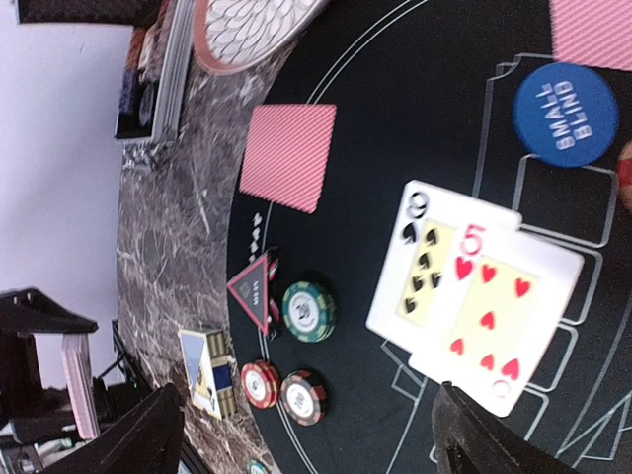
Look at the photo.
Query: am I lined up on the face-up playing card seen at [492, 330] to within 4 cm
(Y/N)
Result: N
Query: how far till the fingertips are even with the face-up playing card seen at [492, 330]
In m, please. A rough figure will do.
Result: 0.05
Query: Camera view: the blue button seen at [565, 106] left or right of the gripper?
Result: right
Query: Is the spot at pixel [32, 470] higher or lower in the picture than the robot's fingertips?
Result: lower
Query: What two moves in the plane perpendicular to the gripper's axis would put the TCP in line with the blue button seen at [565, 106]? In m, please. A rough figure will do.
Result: right 0.11; up 0.09
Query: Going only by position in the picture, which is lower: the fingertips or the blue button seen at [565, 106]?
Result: the fingertips
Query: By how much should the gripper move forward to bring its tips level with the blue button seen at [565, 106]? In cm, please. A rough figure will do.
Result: 6
